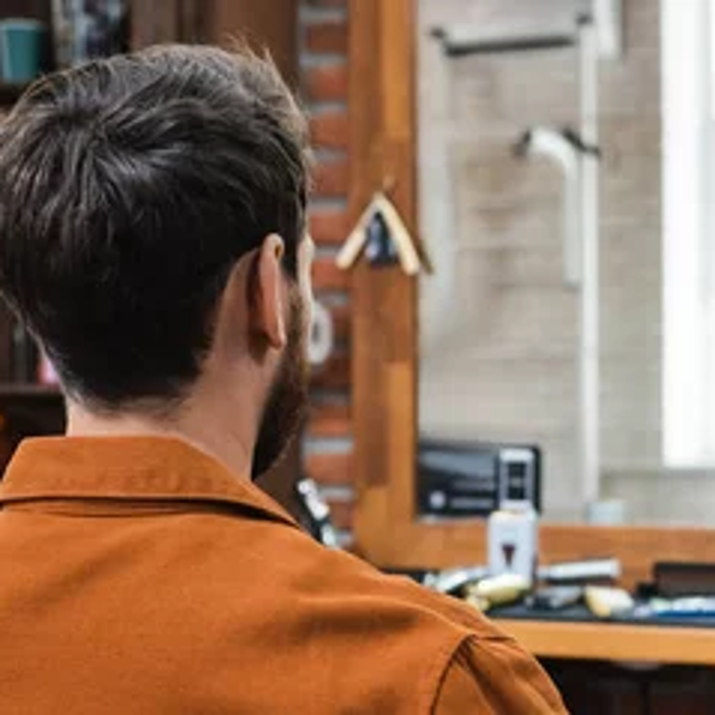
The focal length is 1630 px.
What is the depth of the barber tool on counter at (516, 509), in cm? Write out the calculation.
Endpoints: (514, 447), (511, 576)
Real size ≈ 19.9 cm
Size in the image = √((514 − 511)² + (576 − 447)²) = 129 px
Distance from the camera = focal length × real size / size in the image = 1630 × 19.9 / 129 = 251.4 cm
